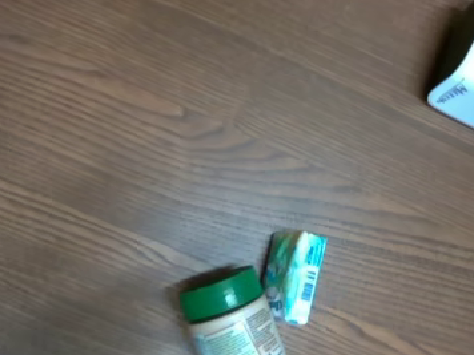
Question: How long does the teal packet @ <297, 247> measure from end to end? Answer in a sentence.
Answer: I'd guess 0.073 m.

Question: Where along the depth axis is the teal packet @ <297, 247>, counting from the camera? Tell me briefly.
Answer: About 0.355 m from the camera.

